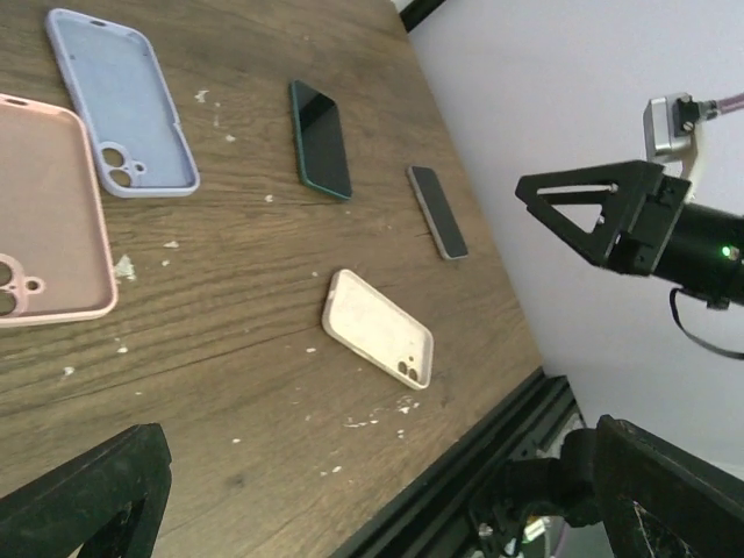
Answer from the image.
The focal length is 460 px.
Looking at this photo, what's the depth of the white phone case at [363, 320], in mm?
476 millimeters.
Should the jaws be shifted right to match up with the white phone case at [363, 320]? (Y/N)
N.
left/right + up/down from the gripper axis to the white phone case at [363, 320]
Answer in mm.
Left by 15 millimeters and down by 164 millimeters.
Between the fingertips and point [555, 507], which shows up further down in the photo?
Point [555, 507].
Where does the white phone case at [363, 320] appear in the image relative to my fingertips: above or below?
Above.
